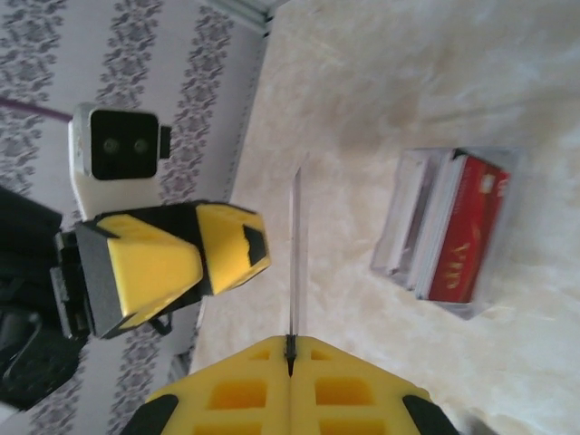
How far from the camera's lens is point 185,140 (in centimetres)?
69.2

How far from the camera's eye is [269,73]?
60.5 centimetres

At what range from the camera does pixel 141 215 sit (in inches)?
8.61

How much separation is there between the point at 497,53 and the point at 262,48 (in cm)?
54.6

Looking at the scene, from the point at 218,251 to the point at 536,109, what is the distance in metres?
0.241

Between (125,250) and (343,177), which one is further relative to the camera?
(343,177)

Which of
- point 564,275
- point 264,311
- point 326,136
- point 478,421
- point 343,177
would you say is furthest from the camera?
point 264,311

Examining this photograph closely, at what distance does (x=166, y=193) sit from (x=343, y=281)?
44.7 centimetres

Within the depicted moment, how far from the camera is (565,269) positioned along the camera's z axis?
0.222m

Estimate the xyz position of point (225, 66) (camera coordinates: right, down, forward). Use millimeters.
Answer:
(-129, -307, 704)

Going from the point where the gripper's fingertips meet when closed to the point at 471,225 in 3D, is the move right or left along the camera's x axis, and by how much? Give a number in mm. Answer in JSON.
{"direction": "right", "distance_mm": 107}

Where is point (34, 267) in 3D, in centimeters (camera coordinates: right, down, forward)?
(-17.5, 3.2, 24.2)

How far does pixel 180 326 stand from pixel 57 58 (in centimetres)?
54.4

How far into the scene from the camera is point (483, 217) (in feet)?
0.697

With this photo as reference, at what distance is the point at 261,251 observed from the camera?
0.631 feet

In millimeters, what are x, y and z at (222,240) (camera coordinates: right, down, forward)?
(-40, 11, 211)

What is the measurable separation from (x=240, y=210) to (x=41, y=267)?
0.488 feet

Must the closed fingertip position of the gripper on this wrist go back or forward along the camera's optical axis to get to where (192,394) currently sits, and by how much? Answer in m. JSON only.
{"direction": "back", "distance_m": 0.030}

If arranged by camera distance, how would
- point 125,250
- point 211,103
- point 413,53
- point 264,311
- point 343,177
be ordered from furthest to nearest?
1. point 211,103
2. point 264,311
3. point 343,177
4. point 413,53
5. point 125,250

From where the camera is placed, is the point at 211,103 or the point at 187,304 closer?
the point at 187,304

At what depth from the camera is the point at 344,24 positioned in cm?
45.2

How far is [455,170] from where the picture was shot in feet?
0.676

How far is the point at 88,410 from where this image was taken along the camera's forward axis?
696 millimetres

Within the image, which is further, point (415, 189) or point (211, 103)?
point (211, 103)

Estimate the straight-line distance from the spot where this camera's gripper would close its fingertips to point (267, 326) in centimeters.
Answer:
41.1

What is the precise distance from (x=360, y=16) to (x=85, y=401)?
814 millimetres

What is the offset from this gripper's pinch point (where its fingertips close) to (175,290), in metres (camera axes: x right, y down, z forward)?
(-0.052, -0.005, 0.065)
